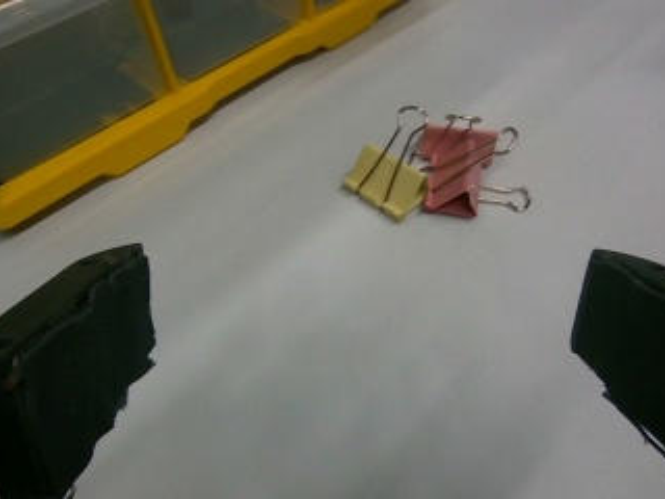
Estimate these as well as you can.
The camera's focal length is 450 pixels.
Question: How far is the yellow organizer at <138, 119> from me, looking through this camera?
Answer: Approximately 0.271m.

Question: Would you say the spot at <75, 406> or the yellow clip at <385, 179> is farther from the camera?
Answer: The yellow clip at <385, 179>.

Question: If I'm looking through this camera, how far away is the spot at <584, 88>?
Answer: Approximately 0.314m.

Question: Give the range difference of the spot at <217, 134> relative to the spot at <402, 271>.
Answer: Approximately 0.069m.

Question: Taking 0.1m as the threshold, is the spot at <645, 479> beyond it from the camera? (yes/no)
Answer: Yes.

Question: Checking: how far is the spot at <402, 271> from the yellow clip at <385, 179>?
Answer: Approximately 0.053m.

